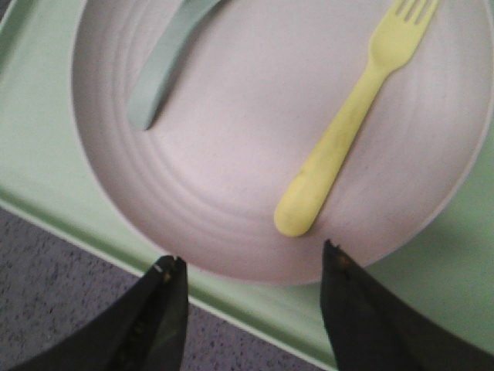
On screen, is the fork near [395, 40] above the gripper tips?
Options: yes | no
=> yes
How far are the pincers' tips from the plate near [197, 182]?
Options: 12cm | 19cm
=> 12cm
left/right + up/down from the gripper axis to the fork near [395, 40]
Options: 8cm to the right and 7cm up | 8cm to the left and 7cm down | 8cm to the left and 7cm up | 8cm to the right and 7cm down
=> 8cm to the right and 7cm up
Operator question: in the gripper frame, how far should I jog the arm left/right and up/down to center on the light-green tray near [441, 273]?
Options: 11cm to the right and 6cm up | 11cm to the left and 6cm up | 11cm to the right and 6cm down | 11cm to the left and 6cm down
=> 11cm to the right and 6cm down
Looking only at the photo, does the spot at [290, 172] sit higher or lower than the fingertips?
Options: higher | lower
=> higher
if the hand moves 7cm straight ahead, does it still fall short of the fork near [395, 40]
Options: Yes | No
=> Yes
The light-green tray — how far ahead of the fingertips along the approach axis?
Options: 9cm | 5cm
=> 9cm
